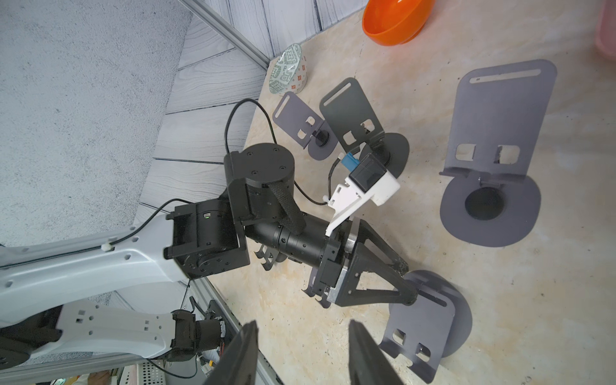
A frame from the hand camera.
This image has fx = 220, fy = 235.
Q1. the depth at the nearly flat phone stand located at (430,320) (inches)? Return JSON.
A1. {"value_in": 9.2}

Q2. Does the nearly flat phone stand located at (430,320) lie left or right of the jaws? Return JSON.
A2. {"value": "right"}

